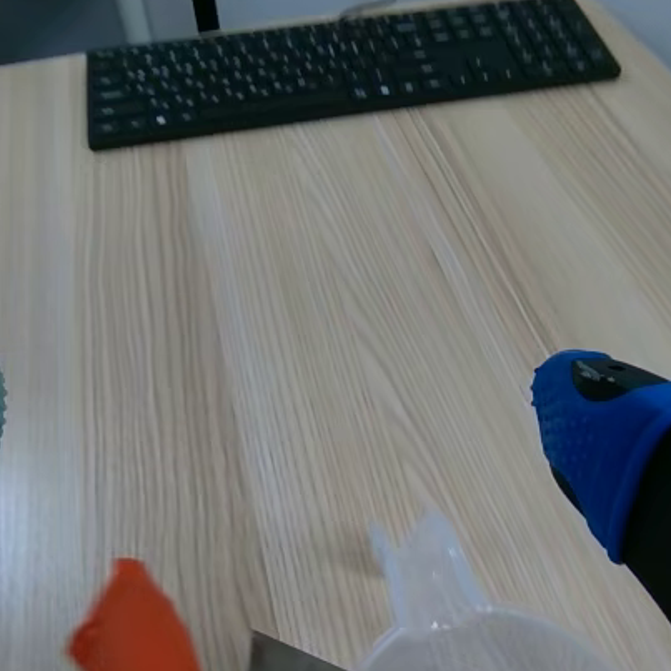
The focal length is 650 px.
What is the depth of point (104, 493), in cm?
32.4
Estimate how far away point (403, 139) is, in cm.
48.4
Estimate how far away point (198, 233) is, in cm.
43.1
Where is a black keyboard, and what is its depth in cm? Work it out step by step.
Location: (277, 77)
Opposite edges: (88, 101), (595, 31)
Apparent size = √((595 - 88)² + (101 - 31)²) = 512 px
True size ≈ 41.5 cm
Depth = focal length · true size / apparent size = 650 · 41.5 / 512 = 52.7 cm
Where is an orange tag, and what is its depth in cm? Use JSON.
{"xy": [132, 645], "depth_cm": 28.1}
